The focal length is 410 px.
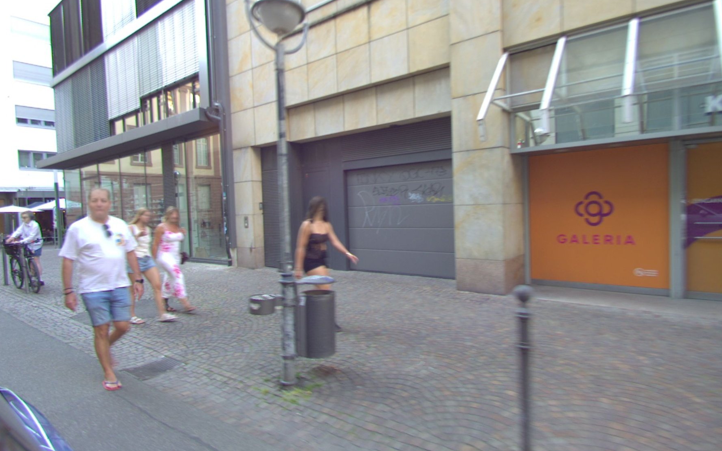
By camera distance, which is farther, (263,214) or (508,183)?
(263,214)

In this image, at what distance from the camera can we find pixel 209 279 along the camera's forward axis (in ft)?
31.0

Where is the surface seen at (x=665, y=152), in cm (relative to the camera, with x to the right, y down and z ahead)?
(450, -105, 603)

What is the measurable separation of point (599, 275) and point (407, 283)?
3222 mm

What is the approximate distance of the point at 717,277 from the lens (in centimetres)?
578

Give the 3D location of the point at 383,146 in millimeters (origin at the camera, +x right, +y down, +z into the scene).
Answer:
(467, -1617, 8567)

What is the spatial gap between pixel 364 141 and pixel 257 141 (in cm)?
295

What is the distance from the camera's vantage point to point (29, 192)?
2691 cm

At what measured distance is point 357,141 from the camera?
906cm

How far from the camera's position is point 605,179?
650cm

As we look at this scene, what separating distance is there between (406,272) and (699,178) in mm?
5019

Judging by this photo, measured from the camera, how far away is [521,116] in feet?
22.5

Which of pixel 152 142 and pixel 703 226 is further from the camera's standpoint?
pixel 152 142

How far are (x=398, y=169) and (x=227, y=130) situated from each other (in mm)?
4991

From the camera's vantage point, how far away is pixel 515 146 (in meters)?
6.68

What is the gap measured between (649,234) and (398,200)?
4358 mm

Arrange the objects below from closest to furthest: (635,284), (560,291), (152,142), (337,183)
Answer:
(635,284) < (560,291) < (337,183) < (152,142)

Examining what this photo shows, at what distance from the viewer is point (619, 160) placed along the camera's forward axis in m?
6.39

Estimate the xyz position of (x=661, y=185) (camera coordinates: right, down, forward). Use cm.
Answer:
(447, -57, 607)

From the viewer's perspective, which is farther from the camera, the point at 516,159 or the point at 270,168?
the point at 270,168

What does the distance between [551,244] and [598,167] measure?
56.3 inches

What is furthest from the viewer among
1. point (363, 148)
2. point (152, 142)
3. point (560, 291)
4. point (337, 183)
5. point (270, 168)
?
point (152, 142)

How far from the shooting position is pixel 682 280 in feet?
19.5
